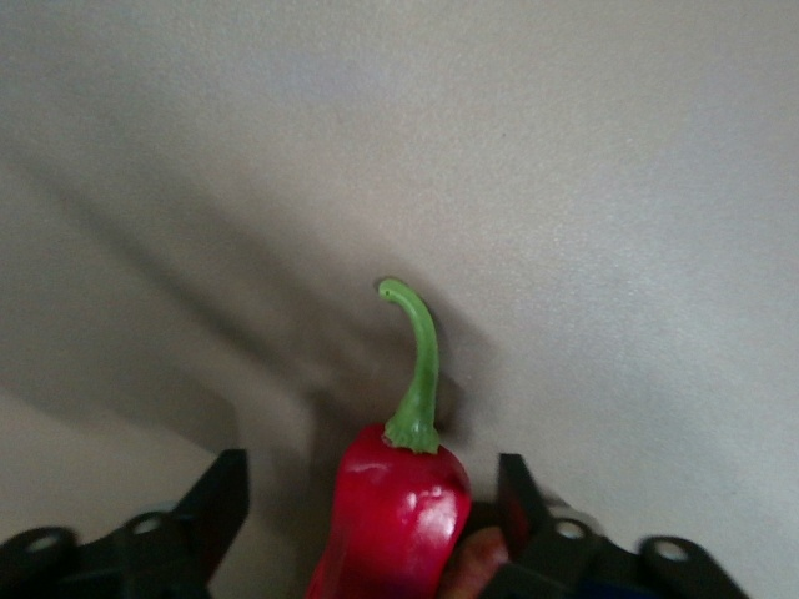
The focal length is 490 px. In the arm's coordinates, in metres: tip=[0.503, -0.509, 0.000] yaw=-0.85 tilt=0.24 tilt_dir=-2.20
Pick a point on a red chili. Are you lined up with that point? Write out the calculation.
Red chili: pixel (393, 512)
Where the gripper would land: (373, 487)
Error right in the picture ~ 0.005 m
Error up in the picture ~ 0.014 m, after correcting for the viewing angle (in raw pixels, the point is below the landing spot)
Picture right, in the arm's axes = (cos(yaw), sin(yaw)) = (cos(-0.85), sin(-0.85)) = (0.660, -0.751)
Picture up, in the arm's axes = (-sin(yaw), cos(yaw)) = (0.751, 0.660)
Move = error right * picture right + error up * picture up = 0.005 * (0.660, -0.751) + 0.014 * (0.751, 0.660) = (0.014, 0.005) m
Target = tip + move = (0.503, -0.509) + (0.014, 0.005) = (0.517, -0.504) m
Distance to move = sqrt(0.014**2 + 0.005**2) = 0.015 m
Lined up (within 0.02 m)? 0.015 < 0.02, so yes
